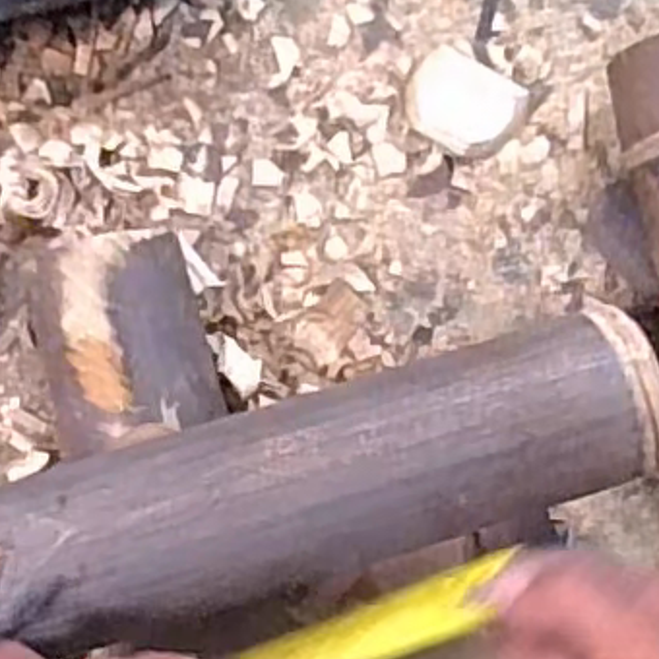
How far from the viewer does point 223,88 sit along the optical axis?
598 mm

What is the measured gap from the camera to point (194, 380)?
528 millimetres

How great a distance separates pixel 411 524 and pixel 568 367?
0.09m

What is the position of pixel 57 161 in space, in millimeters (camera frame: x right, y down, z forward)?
(-138, -85, 575)

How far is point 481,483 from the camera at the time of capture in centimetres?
46.5

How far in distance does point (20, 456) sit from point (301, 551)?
175 millimetres

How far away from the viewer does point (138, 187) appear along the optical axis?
579 mm

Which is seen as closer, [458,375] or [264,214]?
[458,375]

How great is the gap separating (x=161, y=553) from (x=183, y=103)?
253mm

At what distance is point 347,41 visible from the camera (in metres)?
0.61

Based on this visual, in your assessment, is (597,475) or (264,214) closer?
(597,475)

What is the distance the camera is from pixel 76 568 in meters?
0.45

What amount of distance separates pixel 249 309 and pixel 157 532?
160 mm

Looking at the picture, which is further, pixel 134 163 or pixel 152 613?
pixel 134 163

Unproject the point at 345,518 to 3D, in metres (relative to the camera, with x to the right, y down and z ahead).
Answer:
(0.007, 0.077, 0.455)

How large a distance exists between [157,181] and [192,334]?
0.289 feet

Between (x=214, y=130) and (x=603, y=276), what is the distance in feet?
0.72

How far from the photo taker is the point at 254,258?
0.59 metres

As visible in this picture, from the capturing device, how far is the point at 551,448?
466 mm

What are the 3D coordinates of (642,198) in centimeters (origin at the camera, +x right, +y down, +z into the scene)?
(15.6, -6.5, 57.2)

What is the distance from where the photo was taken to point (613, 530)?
59.3cm
